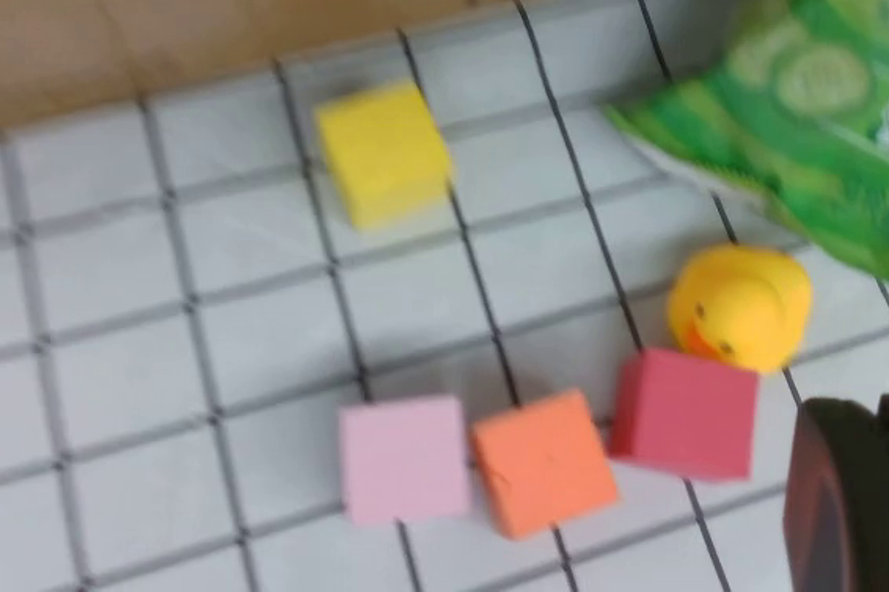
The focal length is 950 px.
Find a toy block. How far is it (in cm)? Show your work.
Position in the image: (536, 449)
Opposite edges: (485, 485), (603, 443)
Size in pixels = √((603 - 485)² + (485 - 443)²) = 125 px
True size ≈ 4.0 cm
Depth = focal length · true size / size in pixels = 950 · 4.0 / 125 = 30.4 cm
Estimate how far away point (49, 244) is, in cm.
33.8
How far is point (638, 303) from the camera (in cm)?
36.1
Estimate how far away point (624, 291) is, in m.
0.362
